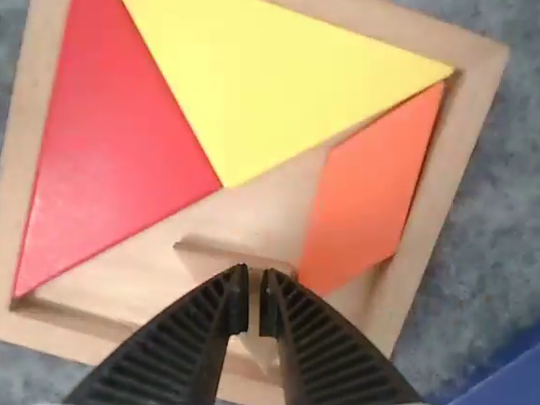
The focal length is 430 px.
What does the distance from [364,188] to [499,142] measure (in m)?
0.042

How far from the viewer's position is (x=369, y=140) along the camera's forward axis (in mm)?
115

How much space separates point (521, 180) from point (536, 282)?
32mm

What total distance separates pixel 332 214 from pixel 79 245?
0.070m

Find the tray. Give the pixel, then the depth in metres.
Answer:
[480,108], 0.114 metres

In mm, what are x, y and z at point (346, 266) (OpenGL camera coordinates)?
(22, -18, -122)

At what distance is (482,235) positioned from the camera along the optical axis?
0.129 m

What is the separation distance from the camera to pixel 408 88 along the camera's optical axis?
0.367ft

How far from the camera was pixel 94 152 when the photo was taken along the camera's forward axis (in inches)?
4.53

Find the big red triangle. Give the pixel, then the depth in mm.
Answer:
(109,165), 116 mm

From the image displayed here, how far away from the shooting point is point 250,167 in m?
0.115

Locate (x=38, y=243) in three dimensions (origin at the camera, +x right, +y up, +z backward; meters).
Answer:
(-0.063, -0.011, -0.118)

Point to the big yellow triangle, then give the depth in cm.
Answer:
(261,78), 11.2 cm

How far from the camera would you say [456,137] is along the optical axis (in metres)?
0.115

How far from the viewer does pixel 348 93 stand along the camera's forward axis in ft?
0.368

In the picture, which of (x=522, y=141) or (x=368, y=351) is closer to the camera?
(x=368, y=351)

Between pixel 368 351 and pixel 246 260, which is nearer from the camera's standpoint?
pixel 368 351

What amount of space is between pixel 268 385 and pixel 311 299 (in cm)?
3.9

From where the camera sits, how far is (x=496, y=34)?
0.120 metres

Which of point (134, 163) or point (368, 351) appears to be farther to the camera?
point (134, 163)
